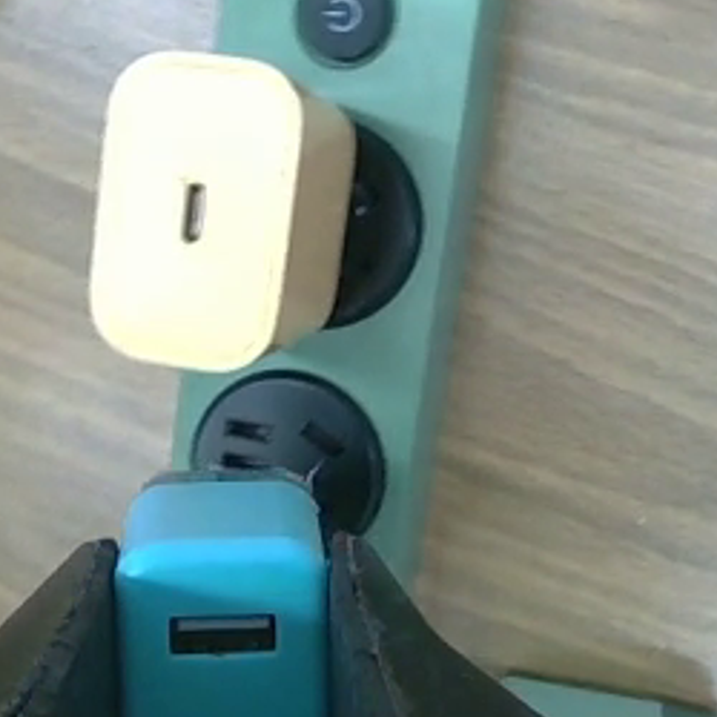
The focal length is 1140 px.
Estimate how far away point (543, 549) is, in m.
0.226
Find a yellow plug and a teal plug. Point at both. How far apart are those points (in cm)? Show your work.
Yellow plug: pixel (228, 167), depth ≈ 15.1 cm
Teal plug: pixel (222, 569), depth ≈ 12.7 cm
Offset in the image plane ≈ 5.0 cm
Depth offset = 15.1 - 12.7 = 2.4 cm
Straight-line distance = √(offset in the image plane² + depth offset²) = √(5.0² + 2.4²) = 5.5 cm
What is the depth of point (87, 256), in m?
0.242
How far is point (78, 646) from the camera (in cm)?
10.8
